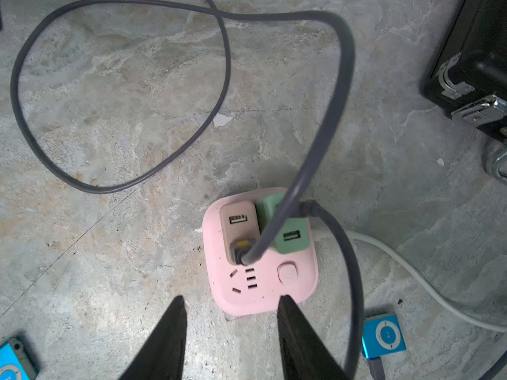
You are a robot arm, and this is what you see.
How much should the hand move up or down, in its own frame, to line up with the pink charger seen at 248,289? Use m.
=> Move 0.081 m down.
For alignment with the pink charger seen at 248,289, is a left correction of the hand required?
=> No.
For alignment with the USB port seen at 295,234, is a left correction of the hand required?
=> No.
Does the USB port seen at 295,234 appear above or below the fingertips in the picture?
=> In the picture, the USB port seen at 295,234 is above the fingertips.
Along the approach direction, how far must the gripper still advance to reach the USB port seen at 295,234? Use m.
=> 0.070 m from the fingertips.
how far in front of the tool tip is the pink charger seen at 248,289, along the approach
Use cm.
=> The pink charger seen at 248,289: 7.6 cm.
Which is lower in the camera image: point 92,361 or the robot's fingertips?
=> In the camera image, point 92,361 appears lower than the robot's fingertips.
